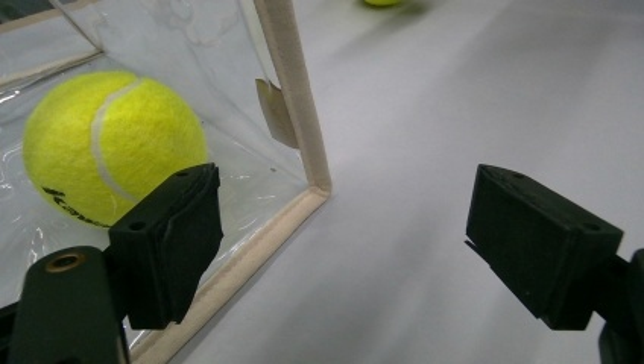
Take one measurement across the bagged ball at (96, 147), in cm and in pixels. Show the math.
Actual size ≈ 6.1 cm
Opposite edges: (37, 187), (175, 94)
Size in the image = √((175 − 37)² + (187 − 94)²) = 166 px
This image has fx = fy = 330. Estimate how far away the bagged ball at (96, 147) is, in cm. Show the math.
Distance = focal length × actual size ÷ size in the image = 330 × 6.1 ÷ 166 = 12.1 cm
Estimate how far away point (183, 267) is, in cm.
7.5
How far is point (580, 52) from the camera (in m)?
0.241
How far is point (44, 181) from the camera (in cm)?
11.9
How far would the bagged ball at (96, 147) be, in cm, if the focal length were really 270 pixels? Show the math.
Distance = focal length × actual size ÷ size in the image = 270 × 6.1 ÷ 166 = 9.9 cm
